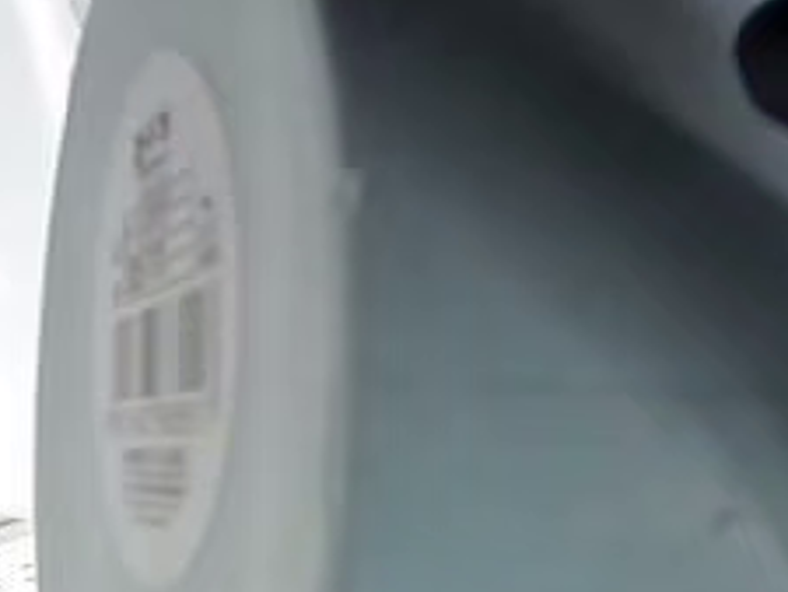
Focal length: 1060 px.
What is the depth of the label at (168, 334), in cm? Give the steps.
Actual size ~ 4.0 cm
Edge pixels: (168, 54), (168, 583)
Apparent size = 583 - 54 = 529 px
Depth = focal length * actual size / apparent size = 1060 * 4.0 / 529 = 8.0 cm
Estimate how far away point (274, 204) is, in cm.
6.6
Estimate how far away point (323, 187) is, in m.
0.062
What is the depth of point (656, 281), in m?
0.069
